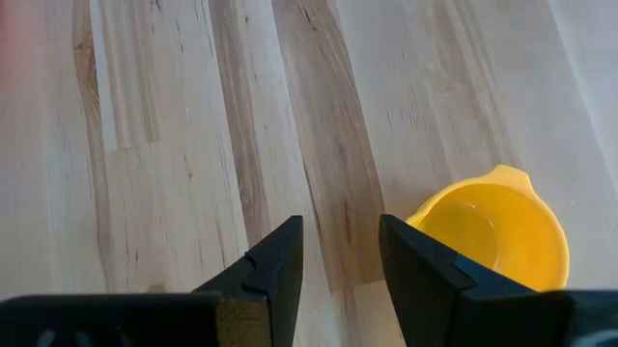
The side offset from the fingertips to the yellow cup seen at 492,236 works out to 9.5 cm to the right.
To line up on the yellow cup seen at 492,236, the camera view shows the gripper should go down.
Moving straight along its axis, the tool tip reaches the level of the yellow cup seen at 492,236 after 6.5 cm.
